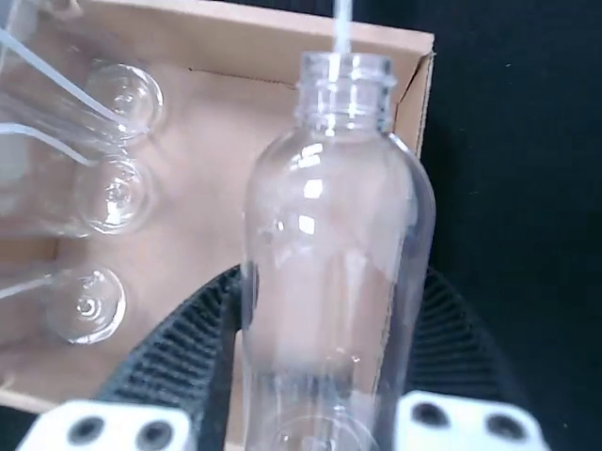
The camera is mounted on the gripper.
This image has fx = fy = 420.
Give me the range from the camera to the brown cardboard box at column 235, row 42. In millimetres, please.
163 millimetres
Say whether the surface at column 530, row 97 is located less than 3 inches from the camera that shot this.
No
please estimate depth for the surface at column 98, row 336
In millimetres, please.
201 millimetres
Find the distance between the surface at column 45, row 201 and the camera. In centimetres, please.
18.6 centimetres
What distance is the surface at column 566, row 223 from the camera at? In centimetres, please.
18.8 centimetres
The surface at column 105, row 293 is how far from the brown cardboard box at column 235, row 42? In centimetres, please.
12.8 centimetres
